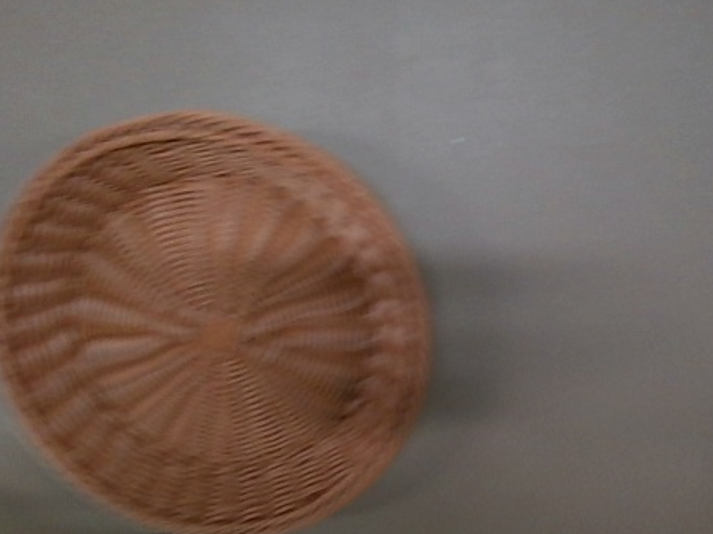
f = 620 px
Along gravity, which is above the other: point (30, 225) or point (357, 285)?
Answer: point (30, 225)
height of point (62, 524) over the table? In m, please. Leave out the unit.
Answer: 0.000
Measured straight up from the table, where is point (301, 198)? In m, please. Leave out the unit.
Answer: 0.020
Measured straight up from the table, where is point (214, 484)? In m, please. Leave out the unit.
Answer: 0.028
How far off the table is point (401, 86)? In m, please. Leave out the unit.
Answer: 0.000
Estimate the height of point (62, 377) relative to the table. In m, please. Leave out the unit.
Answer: 0.025
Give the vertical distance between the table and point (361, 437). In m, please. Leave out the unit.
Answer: 0.038
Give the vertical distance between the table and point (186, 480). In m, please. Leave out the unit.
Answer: 0.028
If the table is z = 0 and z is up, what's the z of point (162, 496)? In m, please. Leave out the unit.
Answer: 0.042
